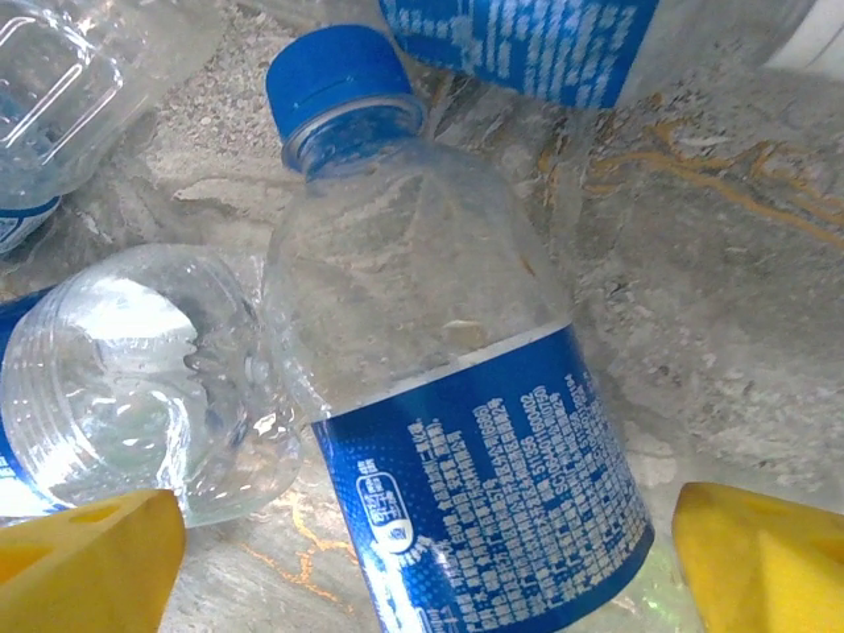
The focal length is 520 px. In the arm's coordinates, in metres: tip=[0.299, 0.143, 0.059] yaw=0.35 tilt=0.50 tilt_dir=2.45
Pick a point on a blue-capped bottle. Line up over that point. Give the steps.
Blue-capped bottle: pixel (449, 396)
Spot straight below the gripper: (429, 512)
Offset right in the picture ≈ 0.007 m
Offset up in the picture ≈ 0.024 m
Picture right, in the arm's axes = (cos(yaw), sin(yaw)) = (cos(0.35), sin(0.35)) = (0.939, 0.343)
Picture up, in the arm's axes = (-sin(yaw), cos(yaw)) = (-0.343, 0.939)
Move = offset right × picture right + offset up × picture up = 0.007 × (0.939, 0.343) + 0.024 × (-0.343, 0.939) = (-0.002, 0.025) m
New position = tip + move = (0.299, 0.143) + (-0.002, 0.025) = (0.297, 0.168) m
Distance to move = √((-0.002)² + 0.025²) = 0.025 m
Already lined up (within 0.02 m)? 0.025 ≥ 0.02, so no
